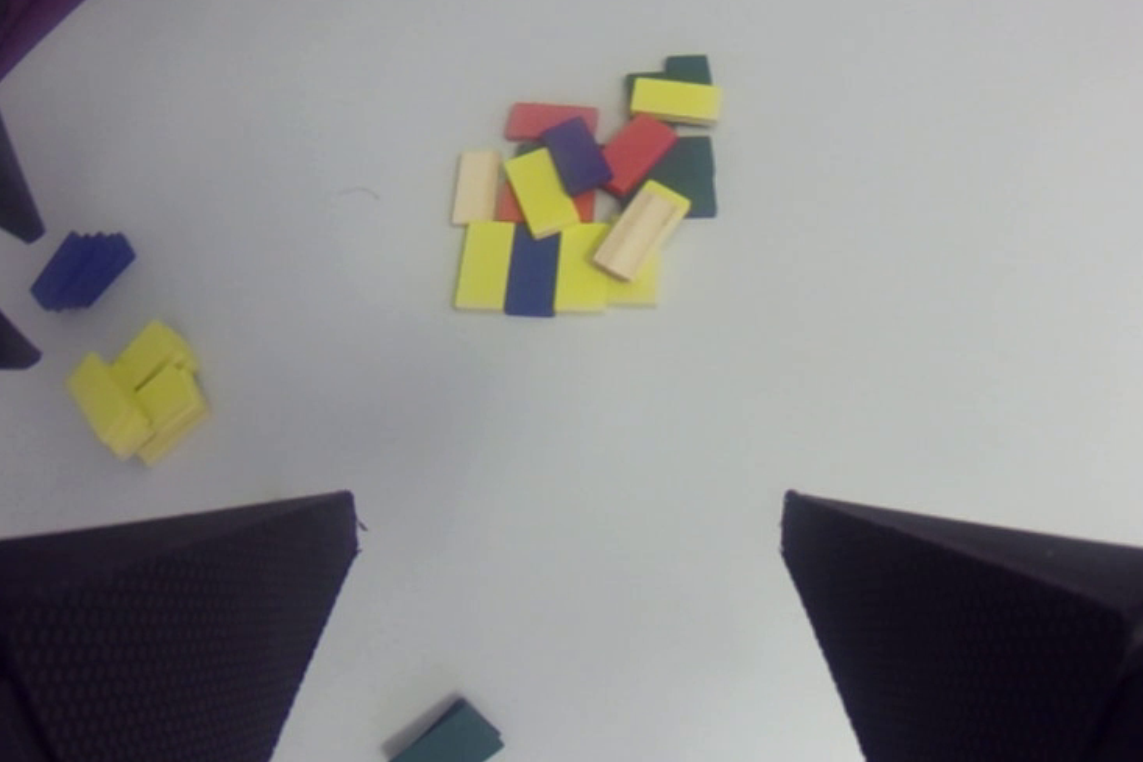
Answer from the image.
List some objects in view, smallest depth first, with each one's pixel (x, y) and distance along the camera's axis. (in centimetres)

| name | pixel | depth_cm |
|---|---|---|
| yellow block | [113, 410] | 25.8 |
| yellow block | [172, 399] | 27.8 |
| yellow block | [158, 346] | 28.6 |
| yellow block | [641, 290] | 29.4 |
| yellow block | [580, 285] | 29.6 |
| blue block | [530, 287] | 29.9 |
| blue block | [81, 268] | 30.6 |
| yellow block | [487, 250] | 30.7 |
| blue block | [580, 164] | 30.8 |
| yellow block | [534, 178] | 31.2 |
| green block | [686, 169] | 31.4 |
| red block | [643, 141] | 31.6 |
| yellow block | [668, 100] | 32.3 |
| yellow block | [477, 170] | 32.6 |

